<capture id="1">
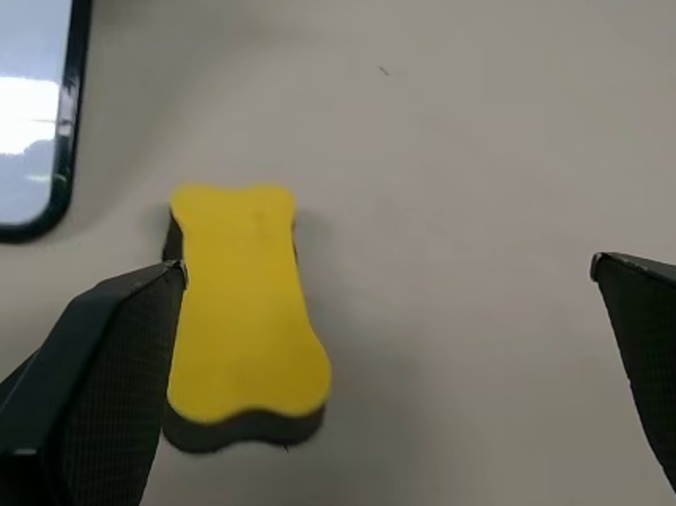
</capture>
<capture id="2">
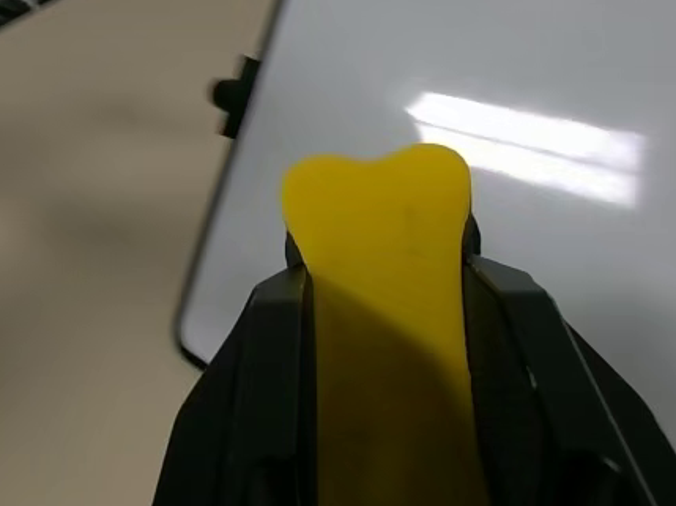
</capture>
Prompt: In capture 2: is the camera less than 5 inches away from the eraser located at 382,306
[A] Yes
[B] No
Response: A

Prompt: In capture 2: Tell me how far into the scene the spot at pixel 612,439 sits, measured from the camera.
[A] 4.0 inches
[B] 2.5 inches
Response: B

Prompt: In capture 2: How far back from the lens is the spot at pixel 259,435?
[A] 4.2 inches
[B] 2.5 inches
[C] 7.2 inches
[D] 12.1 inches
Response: B

